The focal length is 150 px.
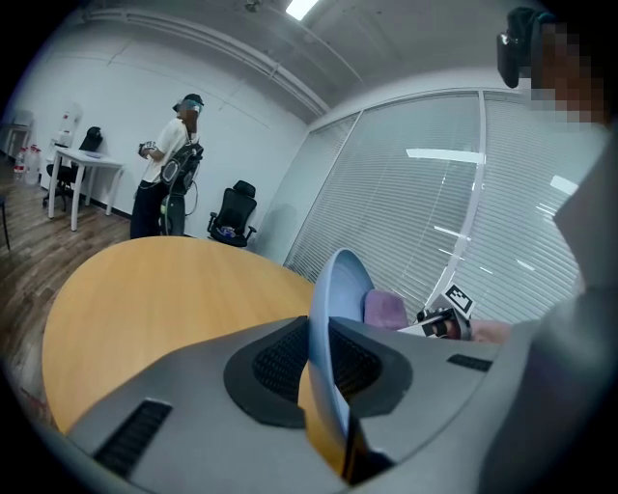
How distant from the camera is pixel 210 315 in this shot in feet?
0.956

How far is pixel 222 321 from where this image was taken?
29.6 centimetres

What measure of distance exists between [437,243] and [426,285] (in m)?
0.190

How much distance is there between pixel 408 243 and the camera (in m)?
0.630

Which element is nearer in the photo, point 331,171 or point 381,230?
point 381,230

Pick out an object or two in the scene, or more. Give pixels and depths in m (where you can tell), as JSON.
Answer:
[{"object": "office chair", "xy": [232, 212], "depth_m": 2.003}, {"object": "person", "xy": [166, 144]}, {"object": "white desk", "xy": [90, 161]}, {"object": "plate", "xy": [340, 289]}]

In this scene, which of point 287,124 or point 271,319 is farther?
point 287,124

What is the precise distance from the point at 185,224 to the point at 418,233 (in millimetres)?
2716

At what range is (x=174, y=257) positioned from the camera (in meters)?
0.394

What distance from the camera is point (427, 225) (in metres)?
0.581

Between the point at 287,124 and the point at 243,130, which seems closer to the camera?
the point at 243,130

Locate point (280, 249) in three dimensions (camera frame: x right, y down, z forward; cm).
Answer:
(-32.3, 3.4, 151.9)

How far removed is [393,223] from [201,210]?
2434 mm

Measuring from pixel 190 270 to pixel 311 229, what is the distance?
3.137 feet

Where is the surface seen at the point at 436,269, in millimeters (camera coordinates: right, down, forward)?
(531, 100, 504)

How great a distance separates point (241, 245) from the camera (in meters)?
1.887

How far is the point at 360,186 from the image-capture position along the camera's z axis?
96.3cm

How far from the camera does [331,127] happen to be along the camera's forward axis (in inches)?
61.39
